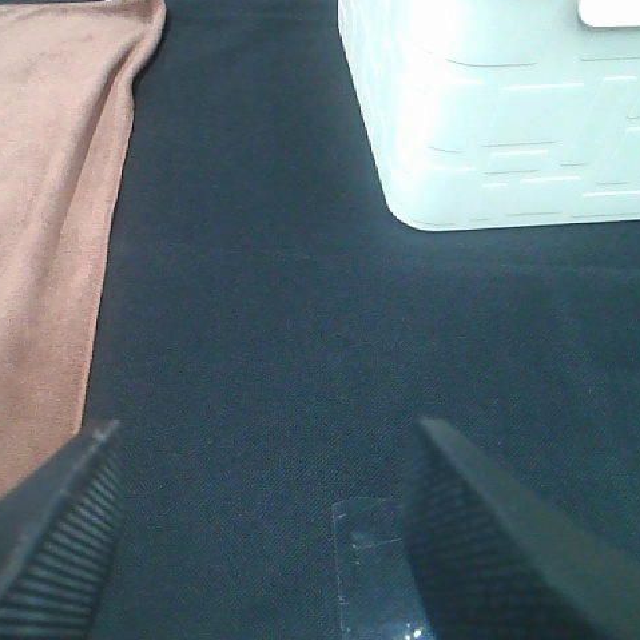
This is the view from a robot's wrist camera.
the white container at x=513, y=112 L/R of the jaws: right
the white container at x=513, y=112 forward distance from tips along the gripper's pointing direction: 26.0 cm
